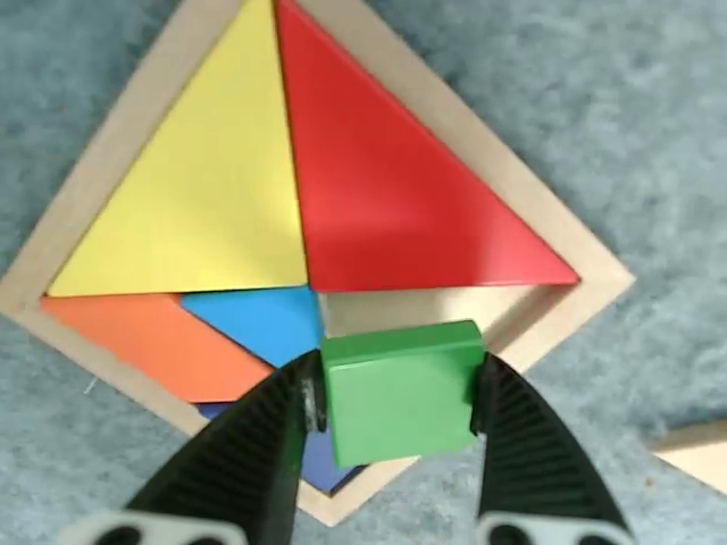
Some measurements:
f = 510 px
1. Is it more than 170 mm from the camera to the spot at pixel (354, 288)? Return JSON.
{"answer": false}
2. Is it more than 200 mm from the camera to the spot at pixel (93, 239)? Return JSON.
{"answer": false}
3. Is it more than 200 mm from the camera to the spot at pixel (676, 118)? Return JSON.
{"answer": false}
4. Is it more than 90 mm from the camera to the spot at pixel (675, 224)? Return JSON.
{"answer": true}
